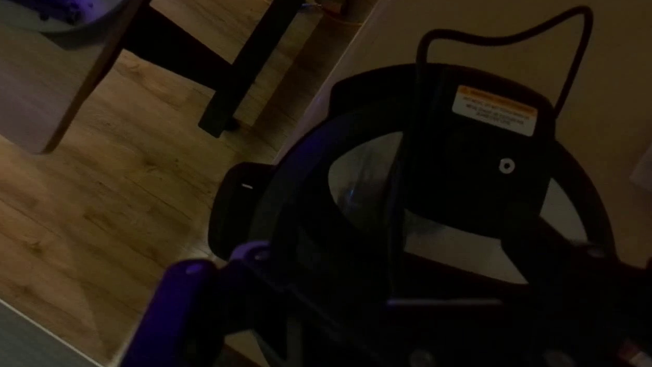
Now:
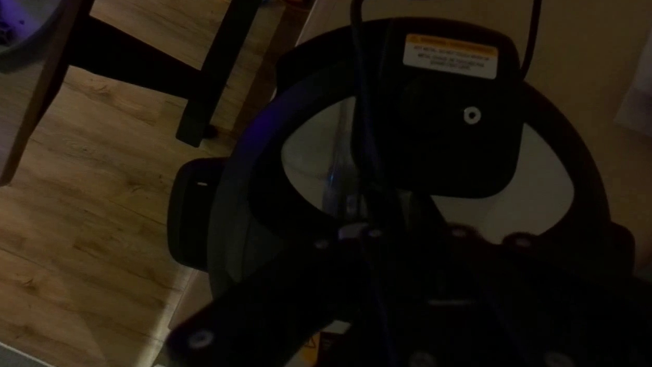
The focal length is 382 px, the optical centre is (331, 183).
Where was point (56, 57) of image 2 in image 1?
[115, 41]
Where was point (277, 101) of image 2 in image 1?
[330, 125]
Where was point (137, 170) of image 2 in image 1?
[156, 151]
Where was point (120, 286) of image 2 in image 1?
[121, 260]
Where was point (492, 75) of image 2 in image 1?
[530, 133]
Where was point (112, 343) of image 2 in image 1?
[105, 315]
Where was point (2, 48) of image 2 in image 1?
[68, 27]
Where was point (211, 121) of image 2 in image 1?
[234, 115]
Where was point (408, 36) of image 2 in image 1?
[460, 87]
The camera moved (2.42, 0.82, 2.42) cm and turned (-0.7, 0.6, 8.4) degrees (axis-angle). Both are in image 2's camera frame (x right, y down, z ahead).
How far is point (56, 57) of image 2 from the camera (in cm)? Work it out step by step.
In image 1: (115, 41)
Lens distortion: small
Without the rotation = (115, 41) rotated by (0.7, -0.6, -8.4) degrees = (90, 69)
Parallax in x = 90 - 56 = 34 px
Pixels from centre = 90 - 331 = -241 px
Depth = (focal length · move right - pixels from centre · move ahead) / parallax = (382 · 2.42 - (-241) · 2.42) / 34 = (924.44 - (-583.22)) / 34 = 1507.66 / 34 = 44.3 cm
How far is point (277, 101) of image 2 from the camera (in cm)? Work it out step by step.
In image 1: (330, 125)
Lens distortion: small
Without the rotation = (330, 125) rotated by (0.7, -0.6, -8.4) degrees = (317, 121)
Parallax in x = 317 - 277 = 40 px
Pixels from centre = 317 - 331 = -14 px
Depth = (focal length · move right - pixels from centre · move ahead) / parallax = (382 · 2.42 - (-14) · 2.42) / 40 = (924.44 - (-33.88)) / 40 = 958.32 / 40 = 24.0 cm
